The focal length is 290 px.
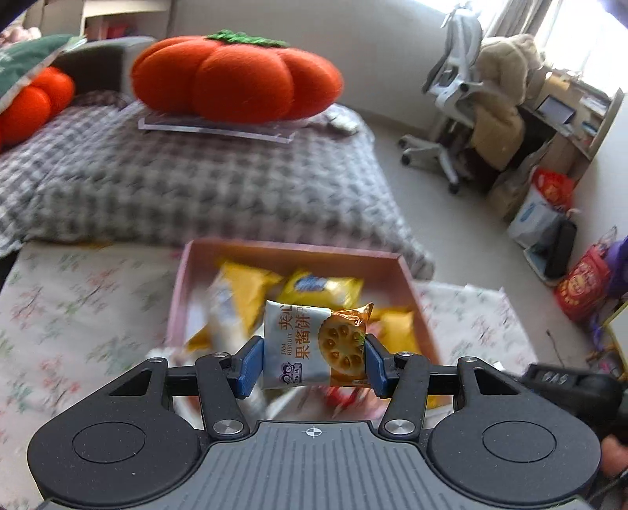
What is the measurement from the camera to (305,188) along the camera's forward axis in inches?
14.04

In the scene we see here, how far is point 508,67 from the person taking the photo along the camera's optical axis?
3.433ft

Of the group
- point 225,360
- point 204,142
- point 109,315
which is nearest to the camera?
point 225,360

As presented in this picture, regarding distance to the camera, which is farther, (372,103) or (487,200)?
(372,103)

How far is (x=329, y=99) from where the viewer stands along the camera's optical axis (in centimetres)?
40.0

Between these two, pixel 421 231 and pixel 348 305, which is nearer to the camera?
pixel 348 305

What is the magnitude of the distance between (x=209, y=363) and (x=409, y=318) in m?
0.241

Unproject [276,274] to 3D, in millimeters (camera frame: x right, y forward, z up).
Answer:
(-43, 327, -3)

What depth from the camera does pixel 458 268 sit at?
1.058 metres

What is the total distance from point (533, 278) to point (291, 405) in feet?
4.979

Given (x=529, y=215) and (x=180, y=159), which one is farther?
(x=529, y=215)

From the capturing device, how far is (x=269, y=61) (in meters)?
0.320

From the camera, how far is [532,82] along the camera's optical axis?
137.1cm

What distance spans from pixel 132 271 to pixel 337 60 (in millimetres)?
1997

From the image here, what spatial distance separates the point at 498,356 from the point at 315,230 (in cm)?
31.7

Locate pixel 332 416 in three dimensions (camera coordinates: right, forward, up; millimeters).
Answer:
(14, 218, -118)

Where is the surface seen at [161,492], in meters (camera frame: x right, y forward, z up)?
(-0.029, 0.037, -0.041)

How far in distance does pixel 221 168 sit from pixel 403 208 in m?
1.034

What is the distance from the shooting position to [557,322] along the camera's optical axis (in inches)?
40.24

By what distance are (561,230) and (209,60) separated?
1.609 m

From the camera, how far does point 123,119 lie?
0.377 metres

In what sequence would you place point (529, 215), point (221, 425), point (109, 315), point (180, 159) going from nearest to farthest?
point (221, 425) → point (109, 315) → point (180, 159) → point (529, 215)

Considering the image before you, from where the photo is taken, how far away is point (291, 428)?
6.1cm
